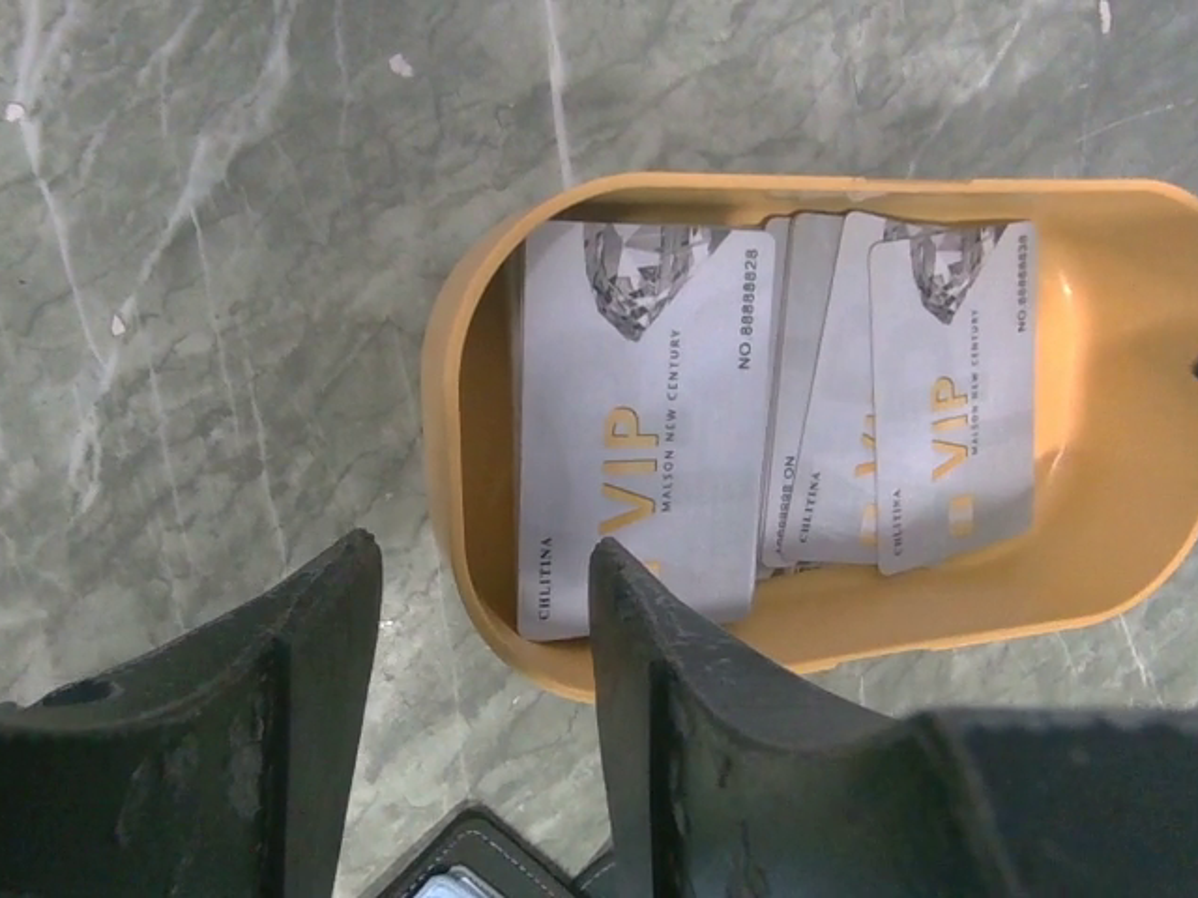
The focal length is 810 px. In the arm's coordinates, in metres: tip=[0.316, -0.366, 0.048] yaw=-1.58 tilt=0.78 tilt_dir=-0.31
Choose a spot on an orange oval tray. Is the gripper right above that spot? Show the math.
Orange oval tray: pixel (446, 449)
Where the gripper would land: (458, 523)
Offset right in the picture ≈ -0.007 m
Offset up in the picture ≈ 0.018 m
Picture right, in the arm's axes = (cos(yaw), sin(yaw)) = (cos(-1.58), sin(-1.58)) = (-0.009, -1.000)
Picture up, in the arm's axes = (-sin(yaw), cos(yaw)) = (1.000, -0.009)
Move = offset right × picture right + offset up × picture up = -0.007 × (-0.009, -1.000) + 0.018 × (1.000, -0.009) = (0.018, 0.007) m
New position = tip + move = (0.316, -0.366) + (0.018, 0.007) = (0.334, -0.359) m
Length of the move = √(0.018² + 0.007²) = 0.019 m
Lined up (within 0.02 m)? 0.019 < 0.02, so yes
